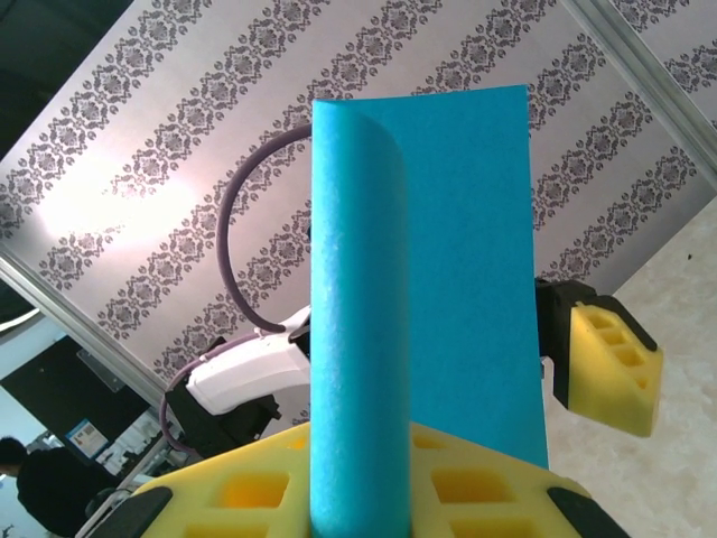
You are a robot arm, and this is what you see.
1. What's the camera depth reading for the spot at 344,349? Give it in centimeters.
About 6.2 cm.
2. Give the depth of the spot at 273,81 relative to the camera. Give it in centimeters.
Its depth is about 76.9 cm.
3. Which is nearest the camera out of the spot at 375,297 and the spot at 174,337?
The spot at 375,297 is closer to the camera.
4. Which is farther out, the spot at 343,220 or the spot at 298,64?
The more distant is the spot at 298,64.
